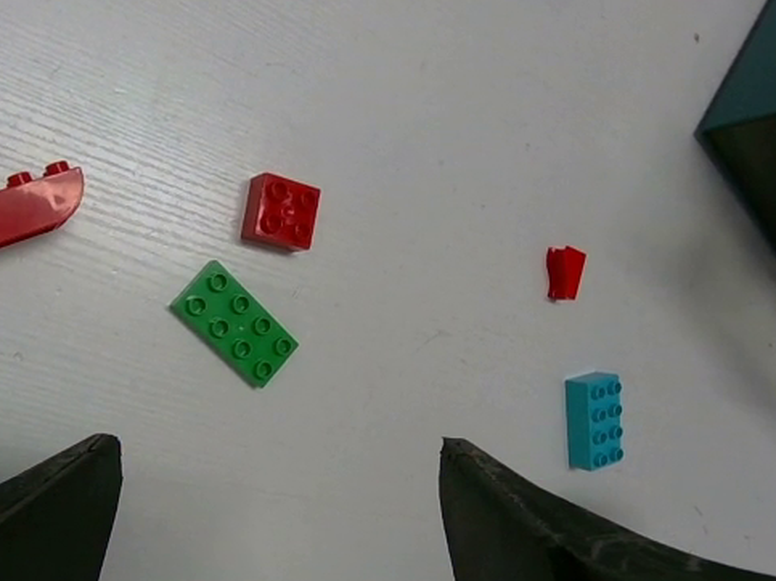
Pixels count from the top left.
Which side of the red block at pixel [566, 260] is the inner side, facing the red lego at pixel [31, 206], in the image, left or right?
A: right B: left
B
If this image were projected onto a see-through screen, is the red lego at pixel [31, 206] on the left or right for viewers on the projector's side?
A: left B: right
A
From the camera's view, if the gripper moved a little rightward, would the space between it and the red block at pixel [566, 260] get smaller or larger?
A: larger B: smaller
B
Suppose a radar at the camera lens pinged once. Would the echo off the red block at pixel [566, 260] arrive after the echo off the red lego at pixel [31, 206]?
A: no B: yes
B
